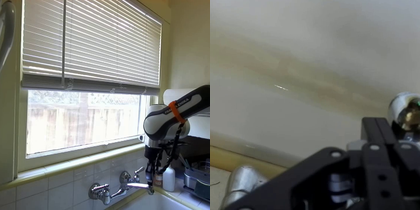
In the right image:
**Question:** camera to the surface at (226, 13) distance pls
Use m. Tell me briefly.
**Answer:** In camera coordinates, the surface at (226, 13) has a depth of 0.486 m.

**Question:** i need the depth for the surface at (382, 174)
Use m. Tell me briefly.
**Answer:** The surface at (382, 174) has a depth from the camera of 0.098 m.

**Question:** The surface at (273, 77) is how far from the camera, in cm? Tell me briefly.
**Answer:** From the viewpoint of this photo, the surface at (273, 77) is 53.5 cm away.

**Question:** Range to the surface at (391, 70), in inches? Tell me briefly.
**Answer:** From where the picture was taken, the surface at (391, 70) is about 21.1 in away.

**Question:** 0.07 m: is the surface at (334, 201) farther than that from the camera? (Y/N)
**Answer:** Y

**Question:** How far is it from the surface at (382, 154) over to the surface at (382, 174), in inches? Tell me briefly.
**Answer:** Measured in 3D, the distance from the surface at (382, 154) to the surface at (382, 174) is 0.9 in.

